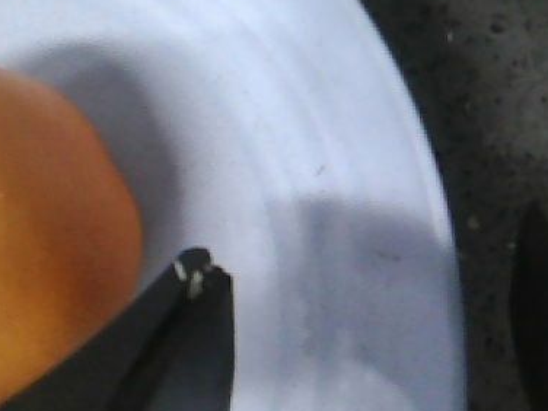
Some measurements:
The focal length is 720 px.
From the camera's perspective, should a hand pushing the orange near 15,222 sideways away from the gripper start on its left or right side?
Right.
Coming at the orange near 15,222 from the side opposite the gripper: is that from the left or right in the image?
Left.
